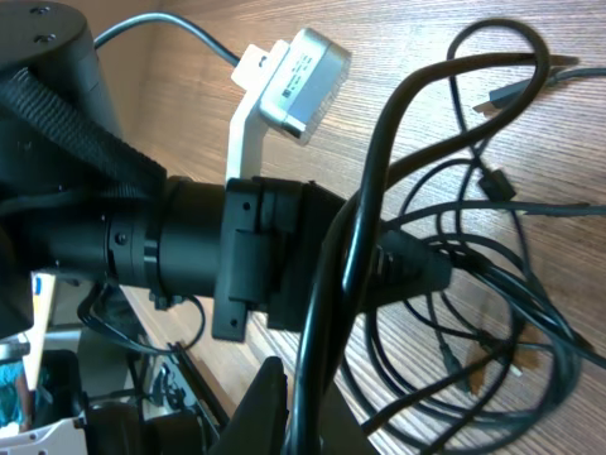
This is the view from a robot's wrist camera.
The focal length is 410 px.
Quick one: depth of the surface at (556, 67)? about 0.25 m
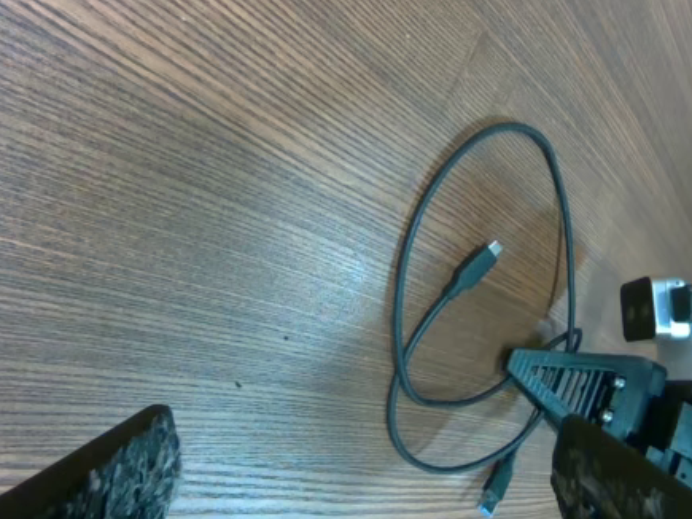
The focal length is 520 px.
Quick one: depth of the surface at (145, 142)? about 0.16 m
